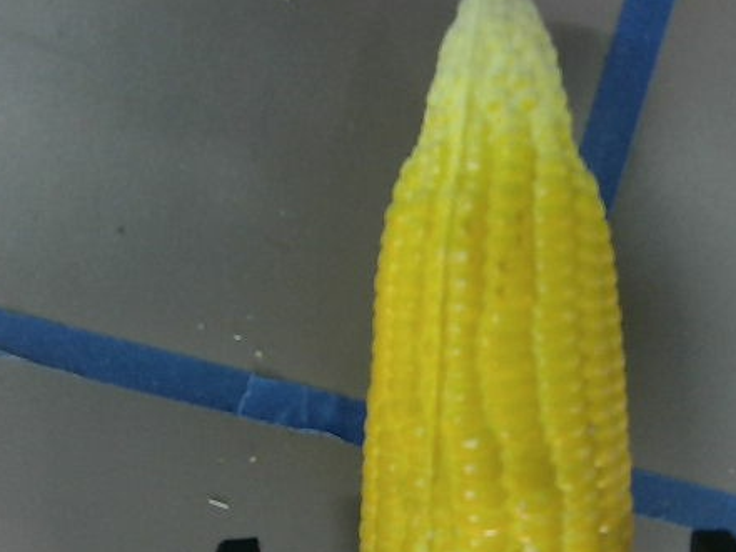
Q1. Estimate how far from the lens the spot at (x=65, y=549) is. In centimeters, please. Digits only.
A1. 17.2

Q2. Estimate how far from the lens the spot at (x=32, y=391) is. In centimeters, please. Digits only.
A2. 16.8

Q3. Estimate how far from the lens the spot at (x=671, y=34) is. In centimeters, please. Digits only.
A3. 15.6

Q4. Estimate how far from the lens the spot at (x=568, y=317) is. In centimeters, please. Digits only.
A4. 12.1

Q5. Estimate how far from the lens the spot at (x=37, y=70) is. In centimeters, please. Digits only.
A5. 16.0

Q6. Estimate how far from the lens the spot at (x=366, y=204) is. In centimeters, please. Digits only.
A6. 16.2

